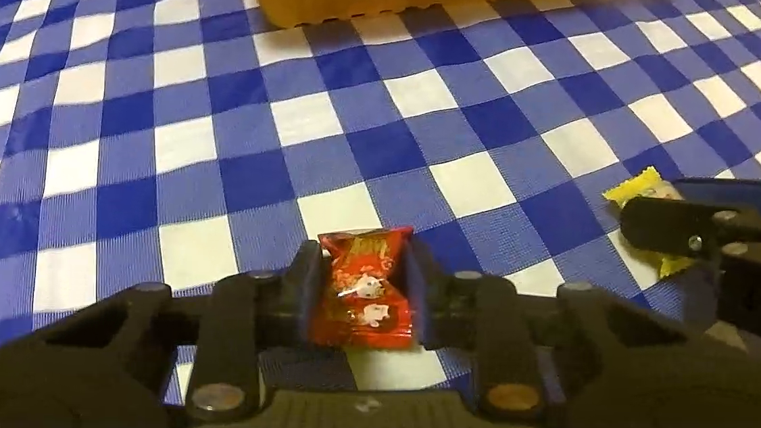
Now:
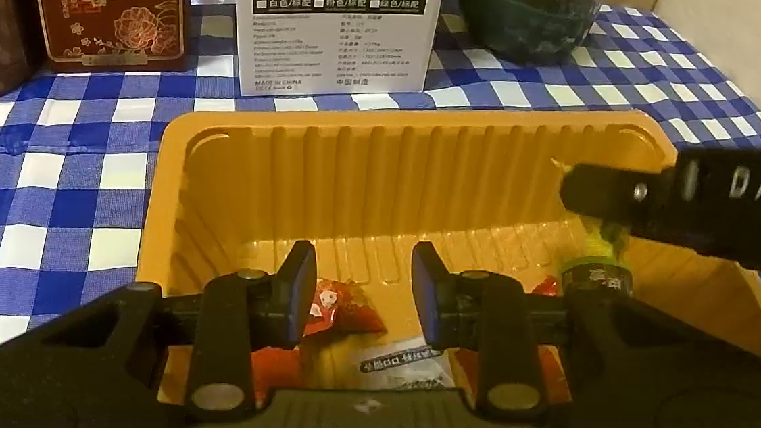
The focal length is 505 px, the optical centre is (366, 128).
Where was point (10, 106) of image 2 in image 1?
out of view
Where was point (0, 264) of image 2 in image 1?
out of view
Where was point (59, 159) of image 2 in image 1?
out of view
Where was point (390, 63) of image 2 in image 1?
out of view
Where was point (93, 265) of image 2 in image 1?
out of view
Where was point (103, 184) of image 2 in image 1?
out of view
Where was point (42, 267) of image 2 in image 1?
out of view
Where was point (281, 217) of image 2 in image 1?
out of view
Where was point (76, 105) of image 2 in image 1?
out of view
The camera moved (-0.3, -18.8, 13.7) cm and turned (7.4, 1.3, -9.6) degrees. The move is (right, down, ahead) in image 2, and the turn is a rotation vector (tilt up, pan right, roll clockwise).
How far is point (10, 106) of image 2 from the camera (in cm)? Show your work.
In image 1: out of view, so can't triangulate
Depth ~ 29.2 cm
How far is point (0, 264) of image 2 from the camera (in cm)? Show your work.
In image 1: out of view, so can't triangulate
Depth ~ 20.6 cm
